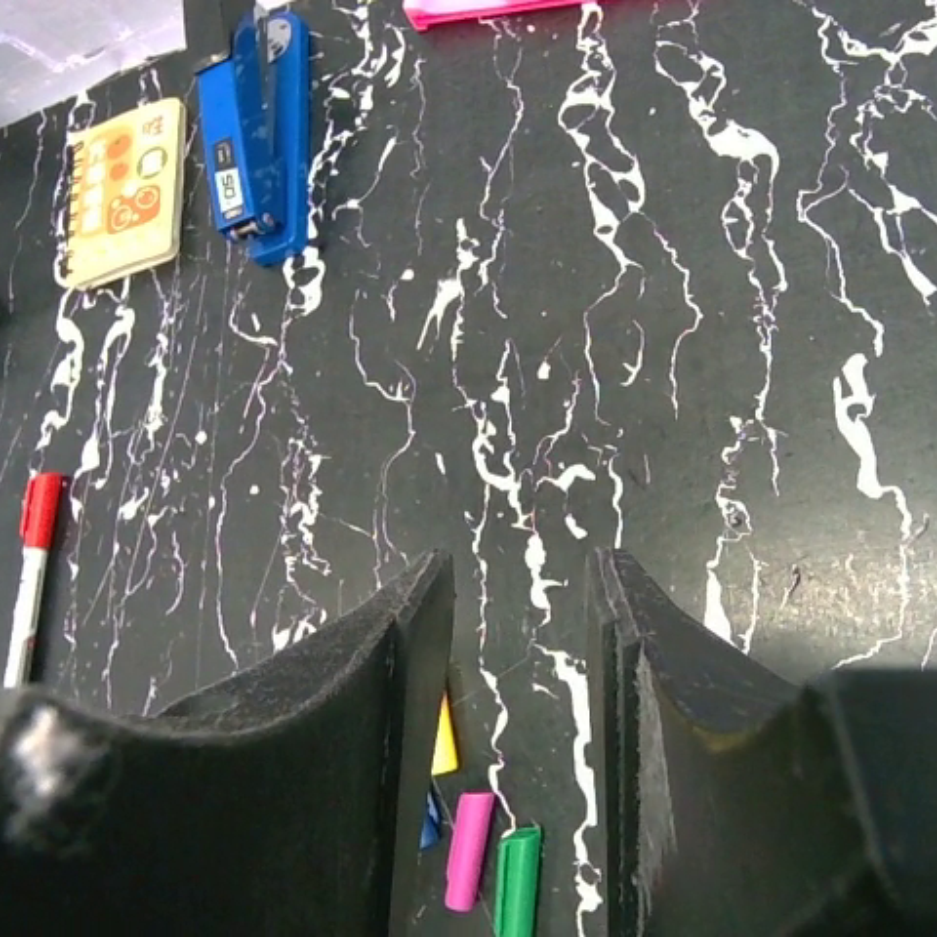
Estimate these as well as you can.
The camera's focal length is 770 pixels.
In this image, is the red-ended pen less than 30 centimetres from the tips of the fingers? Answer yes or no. no
